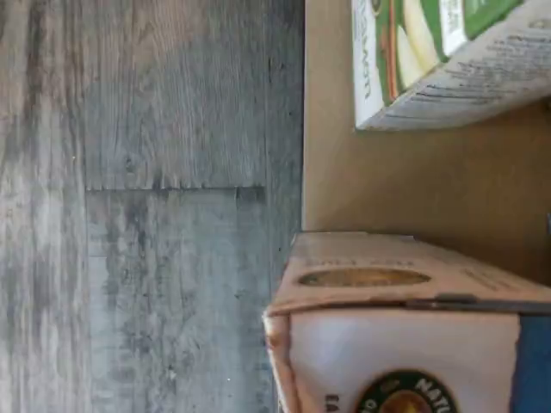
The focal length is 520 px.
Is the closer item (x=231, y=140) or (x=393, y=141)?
(x=393, y=141)

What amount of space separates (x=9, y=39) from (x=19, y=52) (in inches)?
0.51

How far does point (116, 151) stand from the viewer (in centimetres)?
38.2

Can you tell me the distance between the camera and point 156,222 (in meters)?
0.383

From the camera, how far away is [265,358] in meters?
0.385

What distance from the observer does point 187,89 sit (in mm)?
381

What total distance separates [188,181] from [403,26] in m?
0.232

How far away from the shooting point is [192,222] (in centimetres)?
38.3

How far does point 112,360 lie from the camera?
38.5 centimetres

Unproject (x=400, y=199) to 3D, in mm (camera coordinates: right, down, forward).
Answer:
(68, -10, 301)

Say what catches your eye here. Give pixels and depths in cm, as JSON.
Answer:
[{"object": "beige shelf board", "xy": [412, 181], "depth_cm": 30.1}, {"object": "green-and-white carton", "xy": [448, 60], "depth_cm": 15.0}]

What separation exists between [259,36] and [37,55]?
0.163m

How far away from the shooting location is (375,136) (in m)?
0.300

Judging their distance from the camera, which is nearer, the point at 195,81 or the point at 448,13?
the point at 448,13

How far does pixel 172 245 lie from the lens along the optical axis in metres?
0.384

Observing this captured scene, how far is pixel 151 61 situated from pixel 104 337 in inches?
8.09

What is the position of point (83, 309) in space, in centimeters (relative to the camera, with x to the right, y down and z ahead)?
(-14.7, 6.9, 38.4)

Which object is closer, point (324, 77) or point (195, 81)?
point (324, 77)
